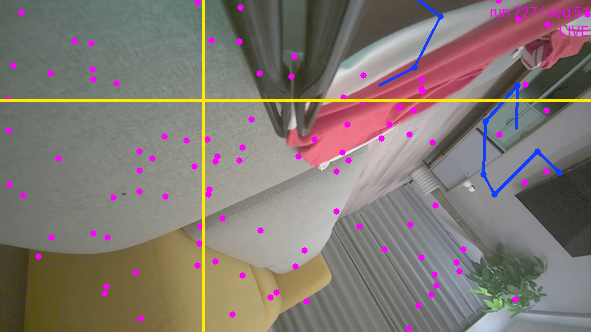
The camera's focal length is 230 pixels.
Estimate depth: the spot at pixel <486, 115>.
2.01 m.

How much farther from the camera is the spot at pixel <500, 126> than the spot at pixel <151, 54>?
1.78 m.

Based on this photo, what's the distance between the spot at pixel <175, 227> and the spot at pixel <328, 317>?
3.47 m.

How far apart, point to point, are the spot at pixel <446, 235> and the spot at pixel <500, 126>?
2.31 m.

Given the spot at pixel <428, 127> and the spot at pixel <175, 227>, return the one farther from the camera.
The spot at pixel <428, 127>.

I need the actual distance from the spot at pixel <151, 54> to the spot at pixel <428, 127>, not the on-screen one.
2.18 m.

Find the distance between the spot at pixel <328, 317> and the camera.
3.02 m.

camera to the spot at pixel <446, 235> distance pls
3.51 m.

